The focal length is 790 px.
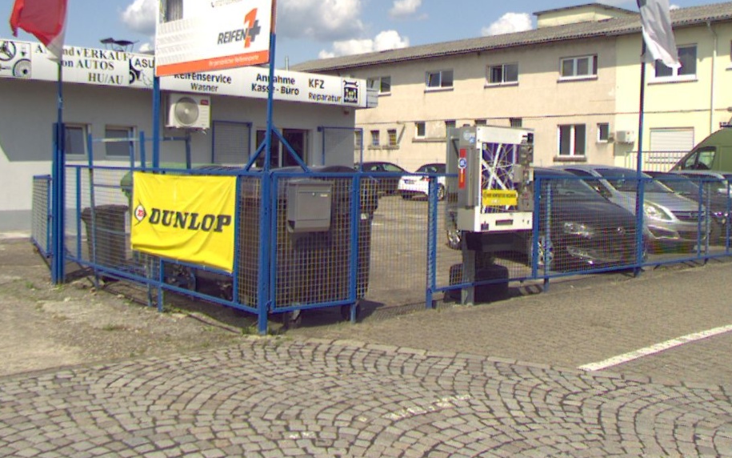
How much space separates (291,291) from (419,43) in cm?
4483

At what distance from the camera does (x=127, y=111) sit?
50.7 ft

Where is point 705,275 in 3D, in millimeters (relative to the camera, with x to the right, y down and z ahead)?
(4352, 571, 10595)

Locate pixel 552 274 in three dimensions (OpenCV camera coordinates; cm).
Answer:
(255, 59, 1119)

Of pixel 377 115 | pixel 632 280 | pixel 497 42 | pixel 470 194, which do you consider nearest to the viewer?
pixel 470 194

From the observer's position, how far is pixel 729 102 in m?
31.6

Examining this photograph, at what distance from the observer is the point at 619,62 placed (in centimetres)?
3540

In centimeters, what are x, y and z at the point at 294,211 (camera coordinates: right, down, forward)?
(-61, -14, 662)

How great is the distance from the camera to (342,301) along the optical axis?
7089 mm

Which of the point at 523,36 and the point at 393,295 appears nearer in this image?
the point at 393,295

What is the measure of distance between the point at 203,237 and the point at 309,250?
100 cm

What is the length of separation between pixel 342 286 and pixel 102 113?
9.53 meters

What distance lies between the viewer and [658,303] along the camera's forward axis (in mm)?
8495

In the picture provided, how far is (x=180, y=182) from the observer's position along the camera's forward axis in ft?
24.7

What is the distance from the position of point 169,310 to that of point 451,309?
2.82m

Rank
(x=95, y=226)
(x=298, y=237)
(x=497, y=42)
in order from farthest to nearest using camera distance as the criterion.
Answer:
1. (x=497, y=42)
2. (x=95, y=226)
3. (x=298, y=237)

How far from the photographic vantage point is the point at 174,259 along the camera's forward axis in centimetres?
758

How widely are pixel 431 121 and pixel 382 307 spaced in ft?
116

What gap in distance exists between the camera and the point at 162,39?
7738 mm

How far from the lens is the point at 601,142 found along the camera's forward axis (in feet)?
117

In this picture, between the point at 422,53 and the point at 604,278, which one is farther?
the point at 422,53

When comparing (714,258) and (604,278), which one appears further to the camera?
(714,258)

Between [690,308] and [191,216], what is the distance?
5.13m
